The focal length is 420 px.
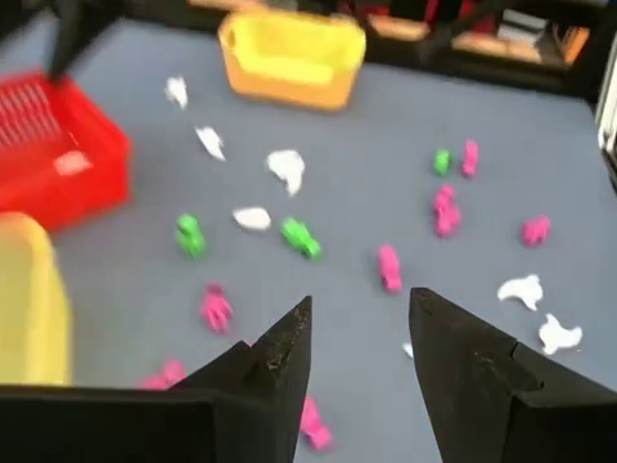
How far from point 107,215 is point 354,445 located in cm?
25.3

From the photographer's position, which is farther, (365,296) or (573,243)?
(573,243)

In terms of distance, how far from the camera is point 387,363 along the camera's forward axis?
0.273m

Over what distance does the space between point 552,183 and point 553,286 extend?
0.140m

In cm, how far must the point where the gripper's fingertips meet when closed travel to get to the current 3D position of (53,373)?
18.6

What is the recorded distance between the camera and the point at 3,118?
365mm

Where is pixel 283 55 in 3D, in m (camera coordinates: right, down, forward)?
(-0.032, -0.221, 0.526)

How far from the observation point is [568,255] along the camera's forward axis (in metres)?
0.356

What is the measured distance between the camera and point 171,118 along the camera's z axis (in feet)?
1.424

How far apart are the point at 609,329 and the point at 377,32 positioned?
0.455 metres

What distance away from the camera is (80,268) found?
11.84 inches

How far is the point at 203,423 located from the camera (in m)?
0.036

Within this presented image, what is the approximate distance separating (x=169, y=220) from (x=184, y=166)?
69mm

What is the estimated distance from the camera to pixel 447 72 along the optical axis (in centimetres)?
55.4

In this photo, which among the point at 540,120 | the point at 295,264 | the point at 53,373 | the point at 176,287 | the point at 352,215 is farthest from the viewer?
the point at 540,120

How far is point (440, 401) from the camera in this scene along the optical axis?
0.082 m

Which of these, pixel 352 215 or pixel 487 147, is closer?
pixel 352 215

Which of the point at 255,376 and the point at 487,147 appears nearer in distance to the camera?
the point at 255,376

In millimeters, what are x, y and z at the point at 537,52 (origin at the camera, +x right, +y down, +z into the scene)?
(350, -274, 629)

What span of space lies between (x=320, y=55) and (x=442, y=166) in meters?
0.222

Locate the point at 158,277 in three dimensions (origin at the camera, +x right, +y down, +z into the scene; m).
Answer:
(-0.109, 0.033, 0.302)

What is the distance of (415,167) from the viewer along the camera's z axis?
1.371ft

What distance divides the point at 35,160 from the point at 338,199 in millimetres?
271

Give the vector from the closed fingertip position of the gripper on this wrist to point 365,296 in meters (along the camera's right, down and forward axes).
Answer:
(0.031, 0.028, 0.198)

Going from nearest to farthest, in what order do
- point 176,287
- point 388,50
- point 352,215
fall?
point 176,287 → point 352,215 → point 388,50

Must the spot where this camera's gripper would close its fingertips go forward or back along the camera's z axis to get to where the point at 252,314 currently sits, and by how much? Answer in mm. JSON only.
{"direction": "forward", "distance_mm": 179}

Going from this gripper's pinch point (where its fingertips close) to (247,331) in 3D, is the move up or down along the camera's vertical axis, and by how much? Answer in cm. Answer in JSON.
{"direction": "down", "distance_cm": 4.7}
